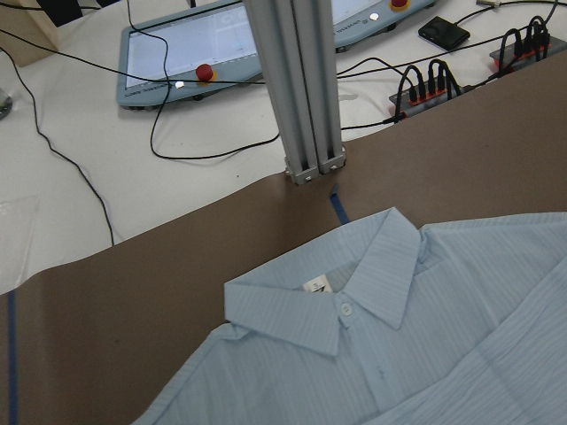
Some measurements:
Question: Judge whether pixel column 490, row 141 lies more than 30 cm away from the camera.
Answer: yes

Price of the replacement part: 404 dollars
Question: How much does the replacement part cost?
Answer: 404 dollars

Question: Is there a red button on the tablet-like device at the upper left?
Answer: Yes, there is.

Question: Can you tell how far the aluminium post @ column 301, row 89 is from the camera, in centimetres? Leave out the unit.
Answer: 36

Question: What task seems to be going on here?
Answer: Folding or handling a garment

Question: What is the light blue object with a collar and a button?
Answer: It is a light blue collared shirt.

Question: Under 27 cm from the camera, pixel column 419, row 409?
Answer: no

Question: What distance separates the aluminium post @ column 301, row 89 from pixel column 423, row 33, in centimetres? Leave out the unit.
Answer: 45

